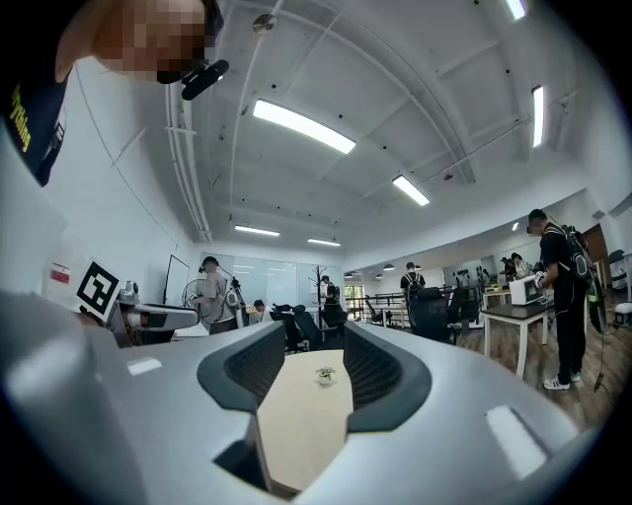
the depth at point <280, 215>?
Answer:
4.48 metres
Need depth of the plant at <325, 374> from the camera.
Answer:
0.55 metres
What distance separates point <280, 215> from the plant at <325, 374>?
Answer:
4.39 metres
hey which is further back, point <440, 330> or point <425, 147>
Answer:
point <425, 147>
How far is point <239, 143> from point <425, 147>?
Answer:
3.53 metres
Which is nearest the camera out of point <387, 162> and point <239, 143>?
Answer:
point <239, 143>
